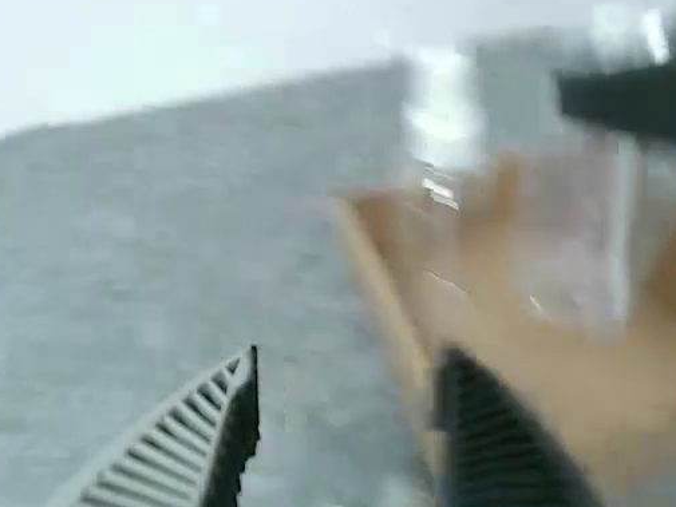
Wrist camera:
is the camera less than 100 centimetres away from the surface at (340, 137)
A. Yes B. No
A.
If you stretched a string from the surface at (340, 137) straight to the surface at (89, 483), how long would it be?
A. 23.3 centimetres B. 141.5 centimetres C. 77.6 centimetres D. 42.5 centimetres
D.
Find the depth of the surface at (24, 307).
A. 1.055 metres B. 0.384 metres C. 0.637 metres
B.
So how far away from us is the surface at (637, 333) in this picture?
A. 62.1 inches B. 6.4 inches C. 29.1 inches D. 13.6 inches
D.
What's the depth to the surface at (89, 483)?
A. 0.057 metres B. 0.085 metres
B.
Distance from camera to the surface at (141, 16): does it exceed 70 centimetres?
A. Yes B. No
B.
